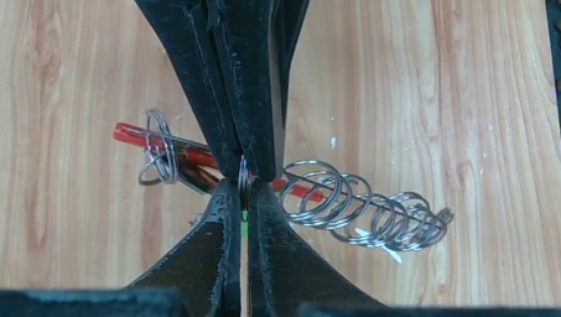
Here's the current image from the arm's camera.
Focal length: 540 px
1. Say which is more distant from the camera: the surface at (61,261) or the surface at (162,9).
The surface at (61,261).
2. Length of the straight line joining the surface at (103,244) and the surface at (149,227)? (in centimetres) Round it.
4 cm.
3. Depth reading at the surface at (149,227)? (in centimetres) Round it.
38 cm.
